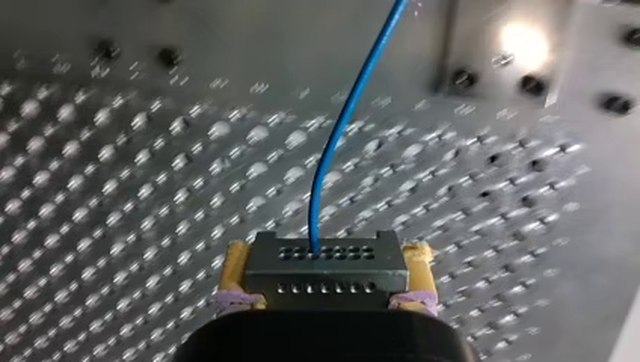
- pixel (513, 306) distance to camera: 10.1 inches
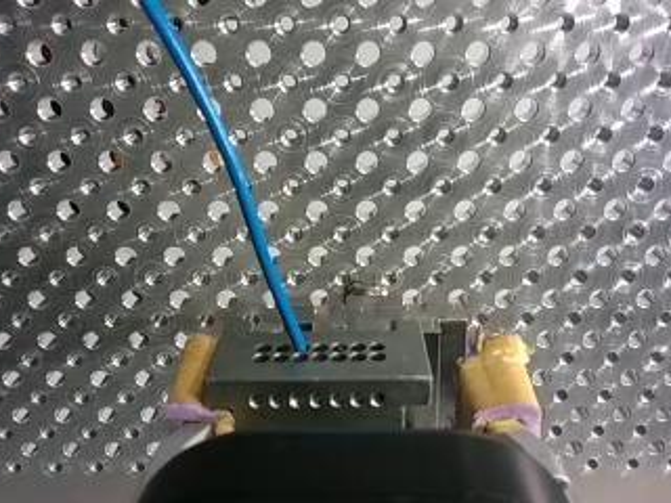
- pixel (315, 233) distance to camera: 10.7 inches
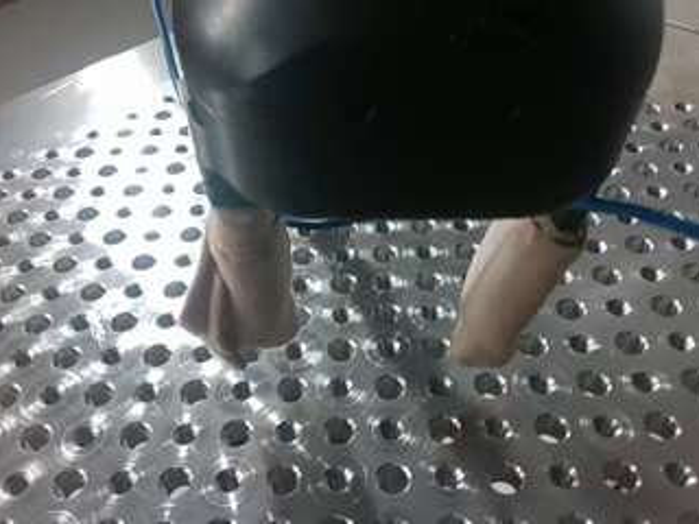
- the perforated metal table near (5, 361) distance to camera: 8.1 inches
